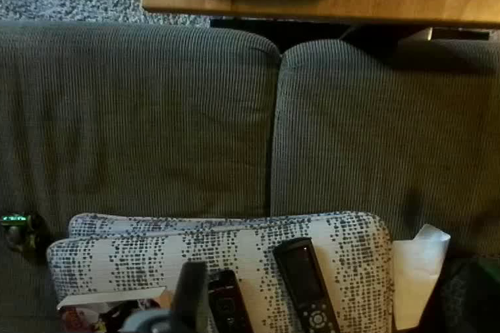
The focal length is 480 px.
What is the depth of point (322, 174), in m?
0.850
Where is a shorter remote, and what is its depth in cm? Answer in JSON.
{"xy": [232, 309], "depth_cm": 74.8}
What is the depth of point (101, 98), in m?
0.871
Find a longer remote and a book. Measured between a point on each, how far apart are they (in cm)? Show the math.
Longer remote: at (313, 306), depth ≈ 74.1 cm
Book: at (106, 312), depth ≈ 76.8 cm
Gap across the image ≈ 32.7 cm
Depth gap = 76.8 − 74.1 = 2.7 cm
Distance = √(gap across the image² + depth gap²) = √(32.7² + 2.7²) = 32.8 cm
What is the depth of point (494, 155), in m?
0.817
